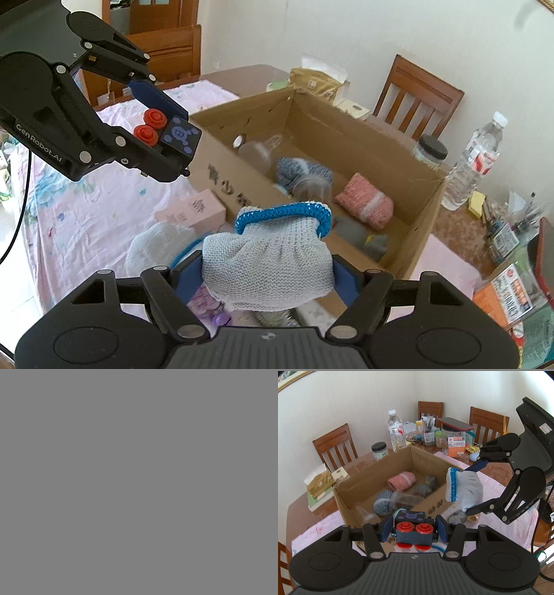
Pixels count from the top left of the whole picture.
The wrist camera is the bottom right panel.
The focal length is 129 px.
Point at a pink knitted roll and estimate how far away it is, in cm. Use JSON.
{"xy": [401, 483], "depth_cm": 40.5}
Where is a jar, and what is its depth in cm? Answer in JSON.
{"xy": [379, 451], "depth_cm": 54.4}
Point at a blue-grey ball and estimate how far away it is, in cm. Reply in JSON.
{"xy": [382, 505], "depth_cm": 33.4}
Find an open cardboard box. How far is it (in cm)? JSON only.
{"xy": [374, 467], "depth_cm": 38.6}
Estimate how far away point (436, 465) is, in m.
0.373
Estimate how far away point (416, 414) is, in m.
1.483
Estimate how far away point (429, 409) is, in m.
1.272
